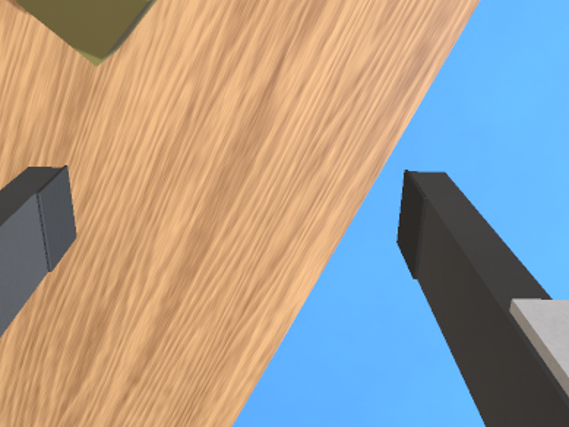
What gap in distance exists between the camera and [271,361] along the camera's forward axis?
31.3 cm

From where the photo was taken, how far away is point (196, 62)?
8.99 inches

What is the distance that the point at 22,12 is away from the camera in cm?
21.4

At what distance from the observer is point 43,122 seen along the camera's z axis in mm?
237

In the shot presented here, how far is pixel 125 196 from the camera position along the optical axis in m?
0.26

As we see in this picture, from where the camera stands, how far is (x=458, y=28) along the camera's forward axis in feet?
0.75

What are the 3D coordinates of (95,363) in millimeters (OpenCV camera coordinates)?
(-108, 85, 305)

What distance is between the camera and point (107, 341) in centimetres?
29.9

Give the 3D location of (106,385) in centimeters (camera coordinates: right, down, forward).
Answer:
(-10.5, 10.0, 31.3)

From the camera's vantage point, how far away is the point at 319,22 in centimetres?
22.4

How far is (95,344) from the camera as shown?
0.30 meters

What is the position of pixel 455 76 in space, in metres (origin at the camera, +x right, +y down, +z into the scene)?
(0.077, -0.062, 0.240)
